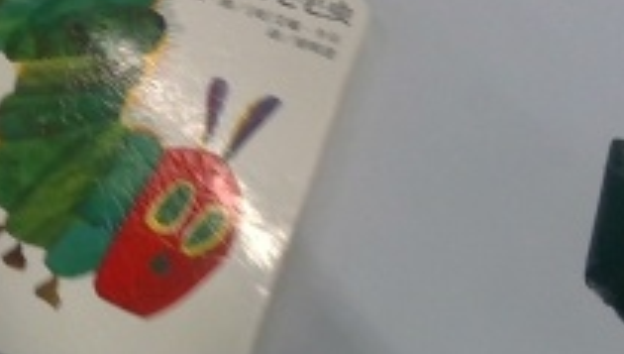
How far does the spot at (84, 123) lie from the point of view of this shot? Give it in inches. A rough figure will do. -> 6
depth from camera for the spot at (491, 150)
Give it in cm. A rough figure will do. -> 18
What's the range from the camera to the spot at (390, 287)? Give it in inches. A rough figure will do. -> 6
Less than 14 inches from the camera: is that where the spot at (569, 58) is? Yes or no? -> Yes.
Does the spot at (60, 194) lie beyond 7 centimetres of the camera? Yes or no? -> Yes.
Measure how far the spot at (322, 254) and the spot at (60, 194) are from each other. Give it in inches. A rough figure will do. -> 3
